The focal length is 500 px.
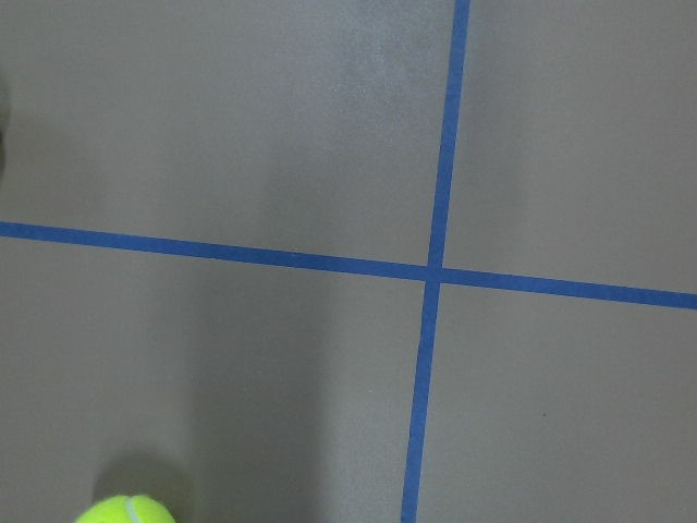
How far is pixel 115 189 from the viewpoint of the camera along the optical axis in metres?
0.34

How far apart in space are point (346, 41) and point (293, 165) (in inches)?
3.60

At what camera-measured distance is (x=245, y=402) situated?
1.109 feet

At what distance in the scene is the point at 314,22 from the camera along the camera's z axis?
0.34 metres

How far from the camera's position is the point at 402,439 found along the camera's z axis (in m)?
0.33

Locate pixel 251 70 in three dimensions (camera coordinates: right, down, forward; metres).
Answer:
(-0.067, -0.130, 0.344)

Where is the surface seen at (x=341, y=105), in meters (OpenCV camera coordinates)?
(-0.005, -0.105, 0.341)

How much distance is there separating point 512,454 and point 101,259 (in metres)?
0.31

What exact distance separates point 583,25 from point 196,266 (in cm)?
30.7

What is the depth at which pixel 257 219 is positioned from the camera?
0.34 metres

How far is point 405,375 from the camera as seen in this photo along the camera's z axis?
1.100 ft

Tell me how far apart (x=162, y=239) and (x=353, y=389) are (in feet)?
0.54

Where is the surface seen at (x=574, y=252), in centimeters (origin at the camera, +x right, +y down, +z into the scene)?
(15.0, -0.5, 33.4)

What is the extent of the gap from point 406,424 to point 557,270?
0.14 m

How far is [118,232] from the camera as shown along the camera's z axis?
0.34 m

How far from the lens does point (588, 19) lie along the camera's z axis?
1.105 ft

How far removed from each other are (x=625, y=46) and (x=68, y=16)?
1.255ft

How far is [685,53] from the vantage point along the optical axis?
33.4cm
